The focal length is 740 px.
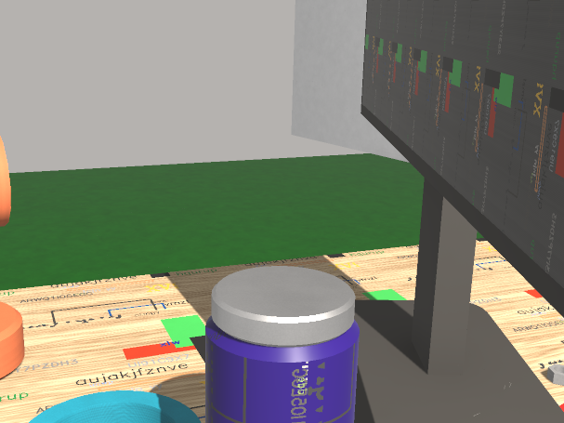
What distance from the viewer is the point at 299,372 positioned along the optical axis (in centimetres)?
33.8

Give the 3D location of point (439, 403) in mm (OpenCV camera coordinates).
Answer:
(104, 126, 486)

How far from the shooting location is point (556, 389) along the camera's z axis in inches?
20.83

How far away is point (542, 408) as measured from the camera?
1.585ft

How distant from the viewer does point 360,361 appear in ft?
1.77

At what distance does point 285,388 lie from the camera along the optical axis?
13.36 inches

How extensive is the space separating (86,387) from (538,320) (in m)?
0.38

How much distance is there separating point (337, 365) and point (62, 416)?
0.600ft

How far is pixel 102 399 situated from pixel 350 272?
0.35 m

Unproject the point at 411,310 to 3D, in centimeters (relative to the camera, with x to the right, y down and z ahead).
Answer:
(11.1, 8.4, 63.3)

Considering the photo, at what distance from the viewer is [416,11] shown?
52.8 cm

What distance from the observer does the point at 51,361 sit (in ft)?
1.80

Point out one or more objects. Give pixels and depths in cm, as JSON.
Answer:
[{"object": "nut", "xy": [560, 375], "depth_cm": 53.2}, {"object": "jar", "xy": [281, 355], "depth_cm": 33.7}]

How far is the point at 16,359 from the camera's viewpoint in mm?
528
